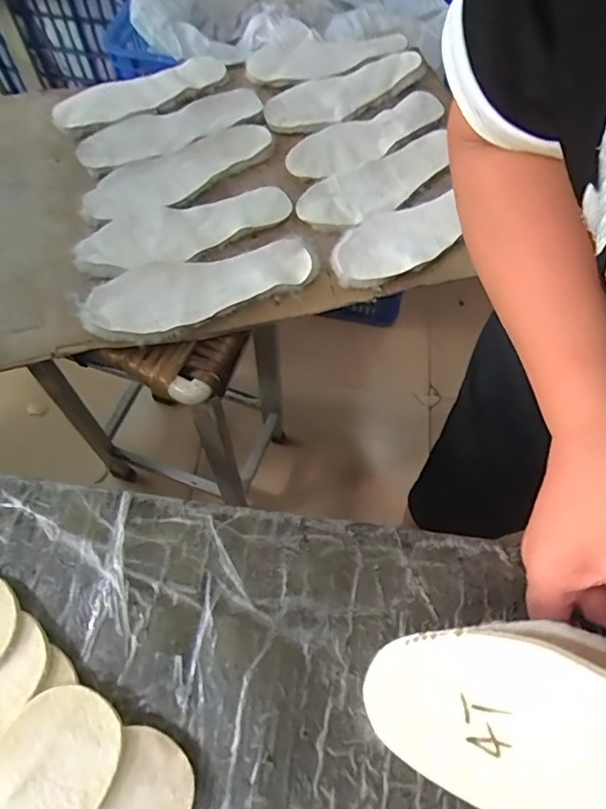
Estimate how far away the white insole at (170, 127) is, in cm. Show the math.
Edge pixels: (76, 156), (262, 103)
Real span ≈ 27.1 cm
Apparent span = sqrt((262 - 76)^2 + (156 - 103)^2) = 193 px
Focal length ≈ 550 px
Depth = focal length * real span / apparent span = 550 * 27.1 / 193 = 77.2 cm
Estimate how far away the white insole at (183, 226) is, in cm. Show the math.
Edge pixels: (74, 256), (293, 209)
Real span ≈ 27.7 cm
Apparent span = sqrt((293 - 74)^2 + (256 - 209)^2) = 224 px
Depth = focal length * real span / apparent span = 550 * 27.7 / 224 = 68.0 cm
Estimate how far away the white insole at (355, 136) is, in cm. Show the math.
Edge pixels: (287, 170), (443, 107)
Real span ≈ 24.0 cm
Apparent span = sqrt((443 - 287)^2 + (170 - 107)^2) = 168 px
Depth = focal length * real span / apparent span = 550 * 24.0 / 168 = 78.6 cm
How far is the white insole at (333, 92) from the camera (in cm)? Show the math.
Edge pixels: (264, 118), (421, 65)
Real span ≈ 24.9 cm
Apparent span = sqrt((421 - 264)^2 + (118 - 65)^2) = 166 px
Depth = focal length * real span / apparent span = 550 * 24.9 / 166 = 82.5 cm
